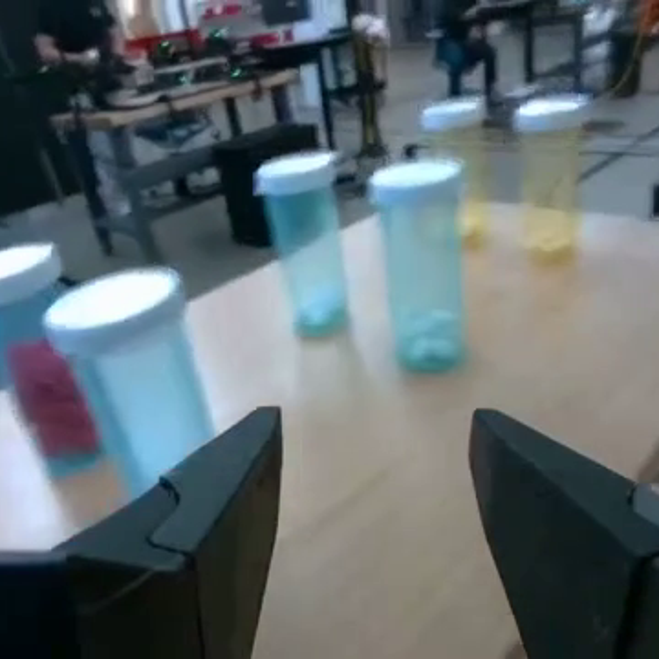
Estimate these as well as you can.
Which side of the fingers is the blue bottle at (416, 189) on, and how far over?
0.013 m to the right

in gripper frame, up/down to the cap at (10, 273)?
0.019 m up

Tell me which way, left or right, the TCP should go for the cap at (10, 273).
left

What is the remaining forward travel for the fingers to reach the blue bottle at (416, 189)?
0.071 m

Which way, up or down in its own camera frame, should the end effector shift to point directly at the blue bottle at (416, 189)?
up

